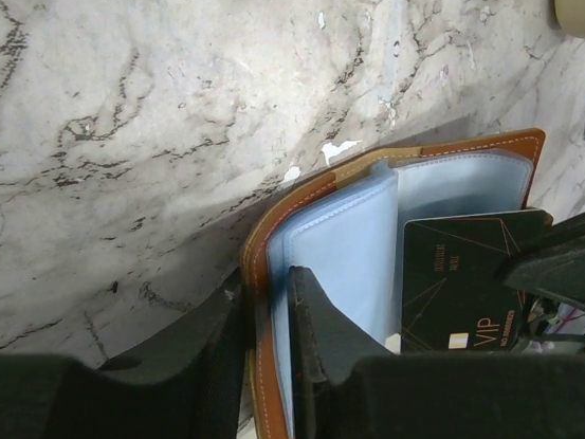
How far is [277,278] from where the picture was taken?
146 mm

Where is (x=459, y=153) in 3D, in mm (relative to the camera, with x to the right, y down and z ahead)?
(68, -26, 185)

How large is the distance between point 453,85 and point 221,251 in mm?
128

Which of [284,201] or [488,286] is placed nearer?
[284,201]

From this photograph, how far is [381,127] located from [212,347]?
12.1cm

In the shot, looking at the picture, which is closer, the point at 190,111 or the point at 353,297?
the point at 190,111

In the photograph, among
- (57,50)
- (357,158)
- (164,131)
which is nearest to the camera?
(57,50)

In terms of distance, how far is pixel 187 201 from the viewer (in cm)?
12.9

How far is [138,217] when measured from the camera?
12.0 cm

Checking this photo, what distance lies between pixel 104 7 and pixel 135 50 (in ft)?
0.035

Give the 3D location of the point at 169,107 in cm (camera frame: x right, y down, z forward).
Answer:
(-3.1, -2.8, 11.5)

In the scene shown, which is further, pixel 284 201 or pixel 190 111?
pixel 284 201

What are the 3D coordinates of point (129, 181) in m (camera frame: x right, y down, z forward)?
(-0.041, -0.010, 0.115)

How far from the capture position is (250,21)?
12.1cm

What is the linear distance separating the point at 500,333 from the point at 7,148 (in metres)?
0.206

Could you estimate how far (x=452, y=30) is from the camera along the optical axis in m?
0.184

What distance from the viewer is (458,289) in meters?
0.199

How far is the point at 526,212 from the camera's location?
0.598ft

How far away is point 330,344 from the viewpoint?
0.083 metres

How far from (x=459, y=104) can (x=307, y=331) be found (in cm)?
15.9

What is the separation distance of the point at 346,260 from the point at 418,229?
0.037m

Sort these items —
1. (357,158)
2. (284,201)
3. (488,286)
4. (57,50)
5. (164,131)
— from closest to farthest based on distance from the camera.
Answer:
(57,50) < (164,131) < (284,201) < (357,158) < (488,286)

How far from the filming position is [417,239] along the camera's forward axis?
18.9 centimetres
